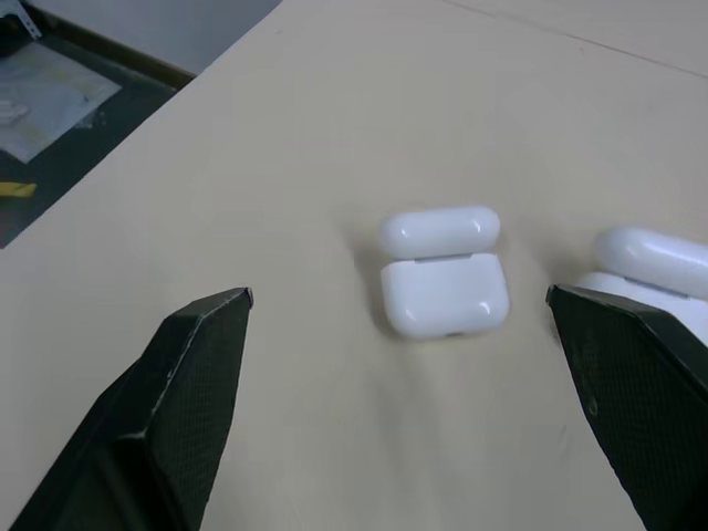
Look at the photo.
Give me the depth of the spot at [628, 444].
7.1cm
Is the spot at [645, 367] in front of the spot at [624, 279], as seen from the camera?
yes
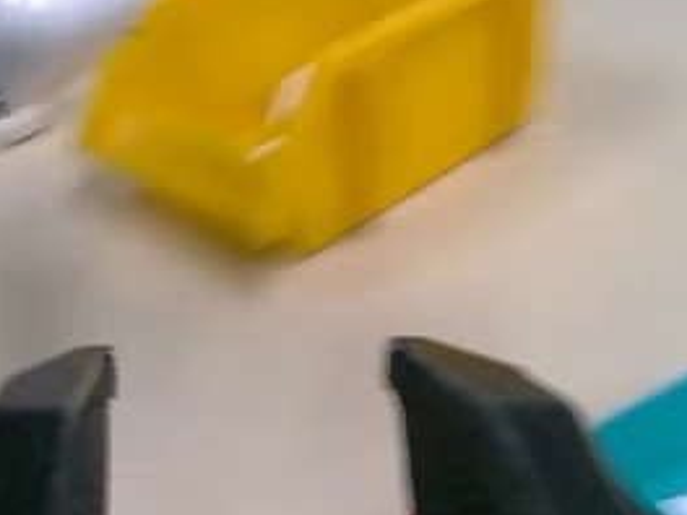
Give me the depth of the spot at [464, 131].
42.4cm
Is the spot at [365, 235] in front of the spot at [102, 6], as seen from the camera?
no
